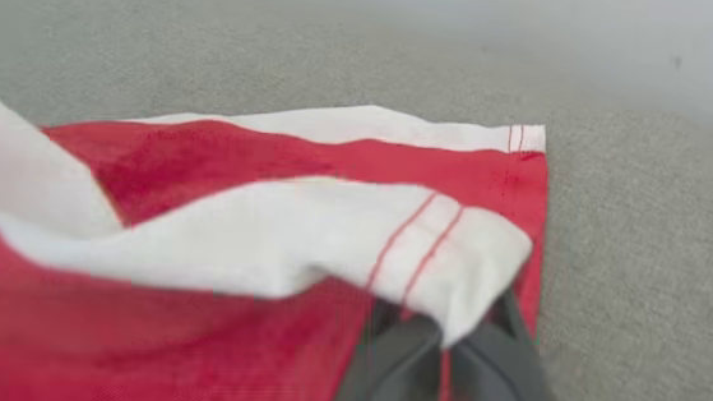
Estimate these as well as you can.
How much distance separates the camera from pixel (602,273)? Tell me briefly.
Roughly 0.232 m from the viewpoint.
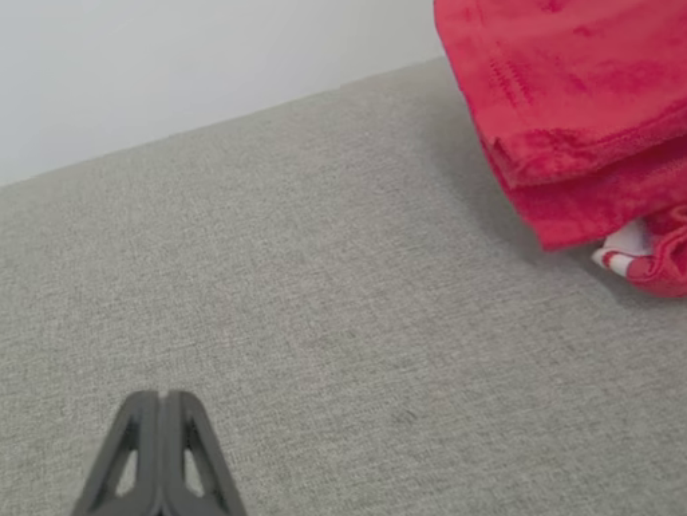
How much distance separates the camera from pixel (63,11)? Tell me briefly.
Roughly 0.522 m from the viewpoint.
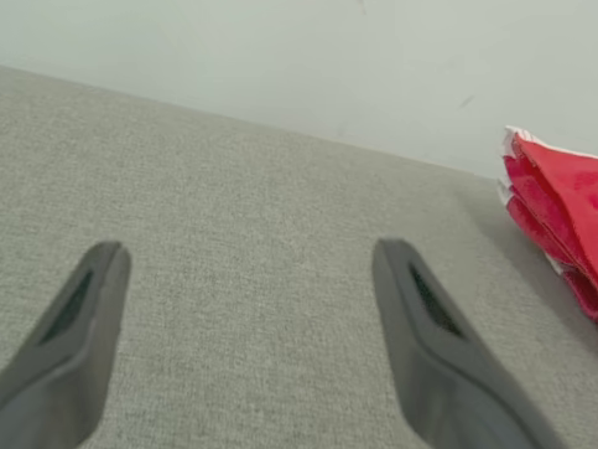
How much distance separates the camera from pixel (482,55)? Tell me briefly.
Roughly 0.621 m from the viewpoint.
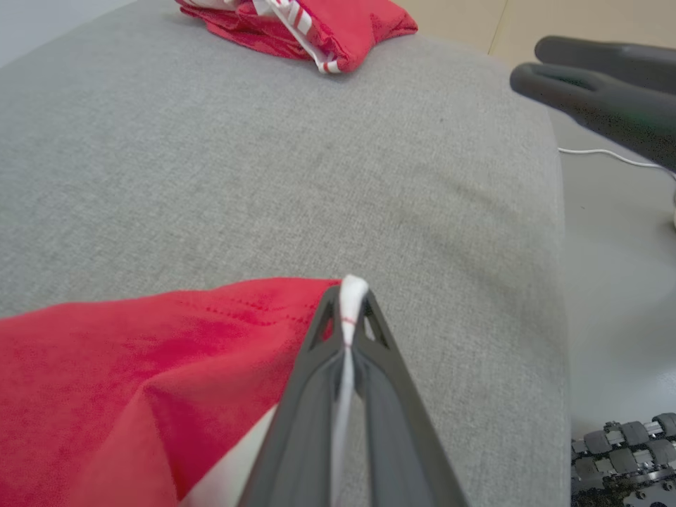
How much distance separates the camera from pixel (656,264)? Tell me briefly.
Roughly 0.670 m from the viewpoint.
